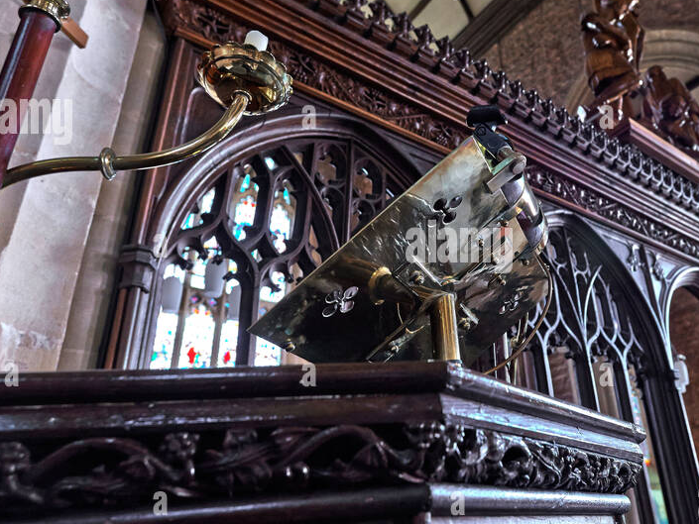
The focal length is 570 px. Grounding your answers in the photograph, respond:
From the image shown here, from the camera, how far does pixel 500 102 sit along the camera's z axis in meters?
2.50

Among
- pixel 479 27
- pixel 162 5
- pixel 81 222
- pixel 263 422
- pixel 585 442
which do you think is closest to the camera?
pixel 263 422

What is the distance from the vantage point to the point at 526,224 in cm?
106

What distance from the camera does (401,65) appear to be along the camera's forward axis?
229 cm

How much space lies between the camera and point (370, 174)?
2172mm

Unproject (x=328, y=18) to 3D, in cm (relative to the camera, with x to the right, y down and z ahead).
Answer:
(-5, -88, 215)

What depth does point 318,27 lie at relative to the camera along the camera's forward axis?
2.13m

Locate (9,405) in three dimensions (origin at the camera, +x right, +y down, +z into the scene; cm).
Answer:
(-24, 11, 47)

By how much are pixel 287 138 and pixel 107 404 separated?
159 centimetres

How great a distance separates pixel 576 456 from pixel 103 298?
124cm

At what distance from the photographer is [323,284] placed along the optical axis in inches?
35.2

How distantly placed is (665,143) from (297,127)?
3.05 metres

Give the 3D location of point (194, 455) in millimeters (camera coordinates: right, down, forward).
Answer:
(-116, 152, 467)

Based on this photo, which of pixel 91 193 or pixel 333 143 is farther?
pixel 333 143

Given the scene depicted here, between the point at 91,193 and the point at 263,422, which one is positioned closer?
the point at 263,422

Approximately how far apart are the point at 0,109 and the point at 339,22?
5.20 ft

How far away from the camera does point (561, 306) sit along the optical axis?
239 cm

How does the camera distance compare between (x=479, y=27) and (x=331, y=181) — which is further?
(x=479, y=27)

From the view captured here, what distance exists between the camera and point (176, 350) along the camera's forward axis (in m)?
4.55

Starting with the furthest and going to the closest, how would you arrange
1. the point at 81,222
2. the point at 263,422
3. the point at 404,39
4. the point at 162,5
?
1. the point at 404,39
2. the point at 162,5
3. the point at 81,222
4. the point at 263,422

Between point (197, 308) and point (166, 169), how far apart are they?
585cm

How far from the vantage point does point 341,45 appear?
217cm

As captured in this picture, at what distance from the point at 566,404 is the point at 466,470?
0.19m
